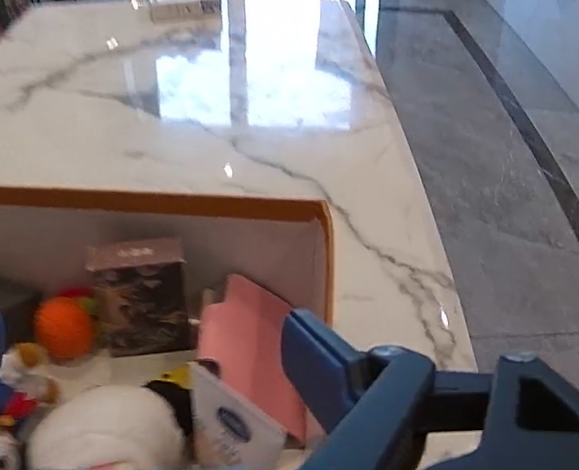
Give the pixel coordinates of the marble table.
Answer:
(195, 118)

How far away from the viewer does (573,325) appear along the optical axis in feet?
3.189

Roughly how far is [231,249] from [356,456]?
0.316 meters

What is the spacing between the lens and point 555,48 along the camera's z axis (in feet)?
5.539

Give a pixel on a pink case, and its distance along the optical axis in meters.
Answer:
[251, 349], 0.357 meters

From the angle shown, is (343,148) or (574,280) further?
(574,280)

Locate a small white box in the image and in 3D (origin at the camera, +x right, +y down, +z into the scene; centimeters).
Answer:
(184,5), at (-15.8, -36.6, 89.4)

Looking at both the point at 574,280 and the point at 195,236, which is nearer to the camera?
the point at 195,236

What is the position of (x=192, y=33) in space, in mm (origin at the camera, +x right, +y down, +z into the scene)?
(-140, -305, 860)

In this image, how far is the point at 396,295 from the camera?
0.464m

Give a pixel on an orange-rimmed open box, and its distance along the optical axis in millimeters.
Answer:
(115,196), 358 millimeters

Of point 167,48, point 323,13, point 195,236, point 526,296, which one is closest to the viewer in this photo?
point 195,236

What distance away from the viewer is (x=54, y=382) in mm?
349

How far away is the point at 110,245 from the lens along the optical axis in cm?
35.8

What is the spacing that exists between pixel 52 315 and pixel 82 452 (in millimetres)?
131

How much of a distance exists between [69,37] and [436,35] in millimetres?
1432

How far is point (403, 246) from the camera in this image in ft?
1.669

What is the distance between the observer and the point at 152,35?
854 millimetres

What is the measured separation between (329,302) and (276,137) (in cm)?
36.0

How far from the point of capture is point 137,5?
95.7cm

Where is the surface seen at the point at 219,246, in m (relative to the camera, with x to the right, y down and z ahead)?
(-0.044, 0.007, 0.379)

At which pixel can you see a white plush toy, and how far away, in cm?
[107,433], 27.9 cm
